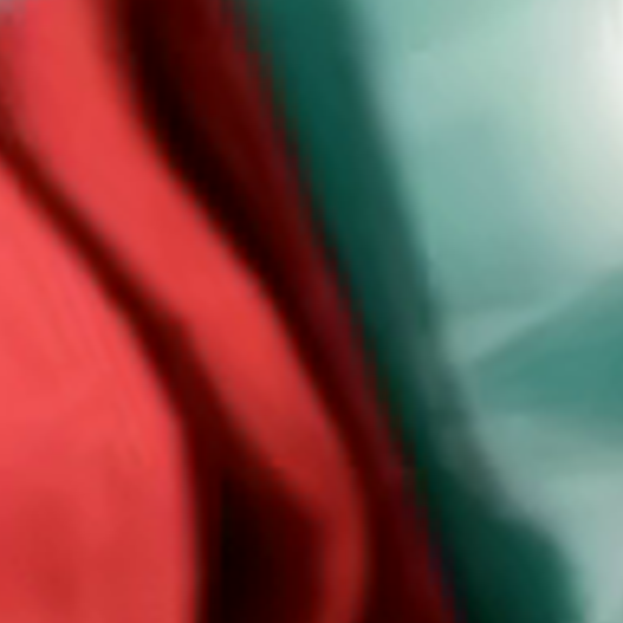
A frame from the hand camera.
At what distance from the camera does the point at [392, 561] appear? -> ~217 millimetres
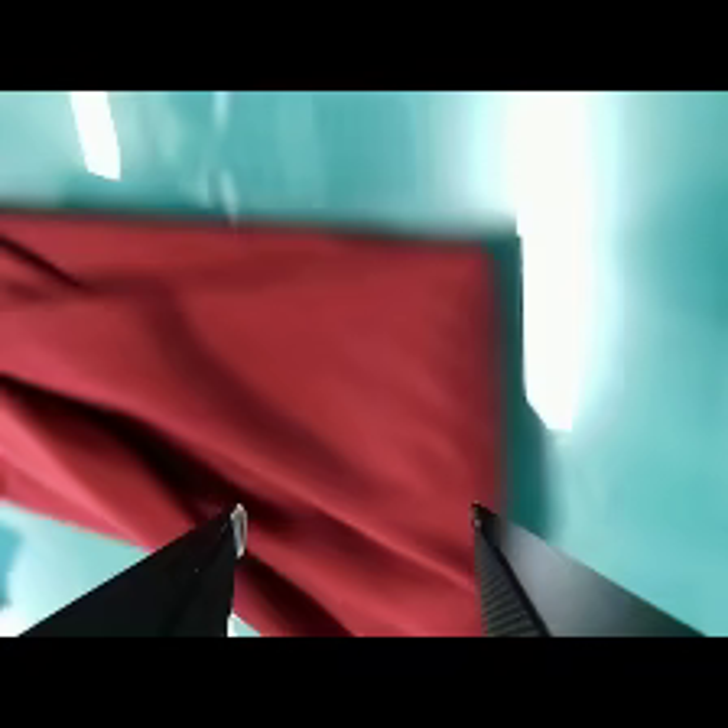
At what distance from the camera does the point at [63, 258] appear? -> ~335 millimetres
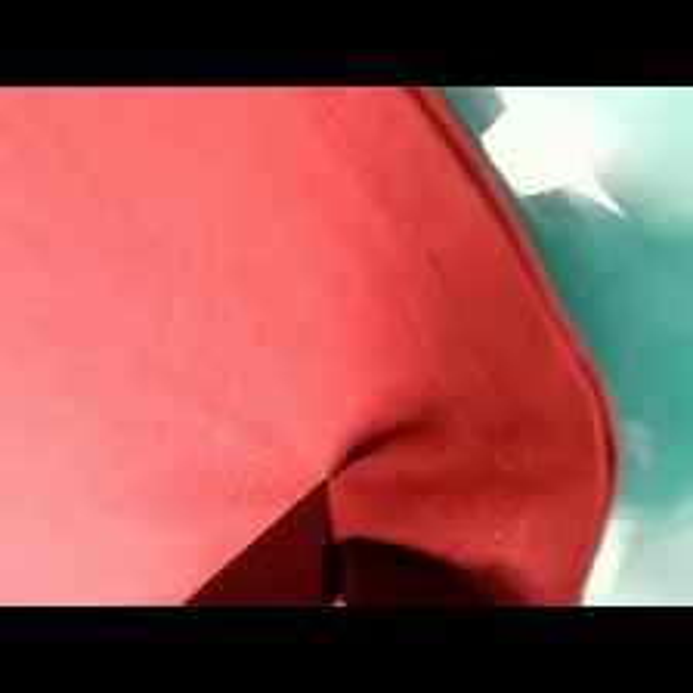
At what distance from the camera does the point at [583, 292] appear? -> ~150 millimetres
